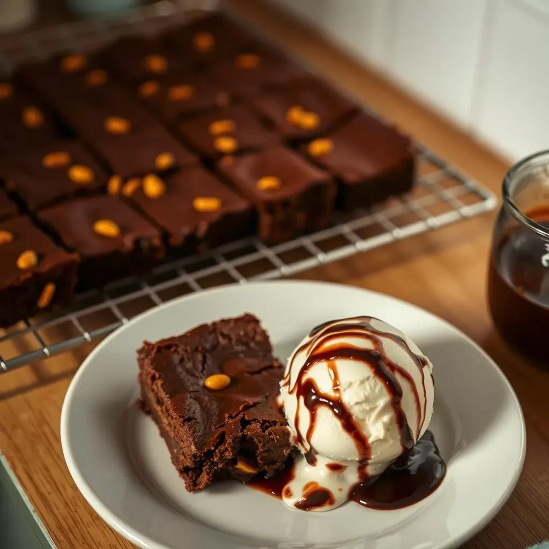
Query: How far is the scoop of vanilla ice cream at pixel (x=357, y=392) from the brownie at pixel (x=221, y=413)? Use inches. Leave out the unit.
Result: 2.3
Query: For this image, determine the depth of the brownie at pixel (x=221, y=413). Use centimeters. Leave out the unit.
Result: 48.4
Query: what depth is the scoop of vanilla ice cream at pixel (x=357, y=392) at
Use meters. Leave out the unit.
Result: 0.462
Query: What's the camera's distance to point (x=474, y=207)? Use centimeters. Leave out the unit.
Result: 63.8
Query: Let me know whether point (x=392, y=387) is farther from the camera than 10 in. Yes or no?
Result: yes
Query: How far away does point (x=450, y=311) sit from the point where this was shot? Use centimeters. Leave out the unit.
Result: 59.2
